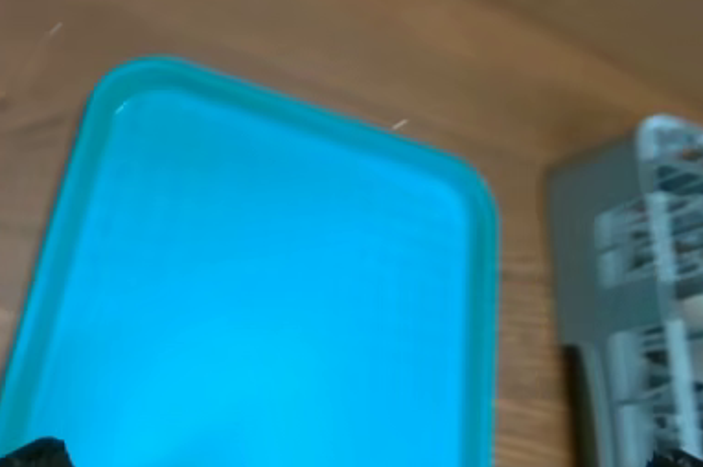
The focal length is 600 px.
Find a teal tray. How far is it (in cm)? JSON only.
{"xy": [251, 368], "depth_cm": 37.0}
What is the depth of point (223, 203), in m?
0.391
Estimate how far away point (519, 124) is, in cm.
54.0
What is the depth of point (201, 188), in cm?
38.6
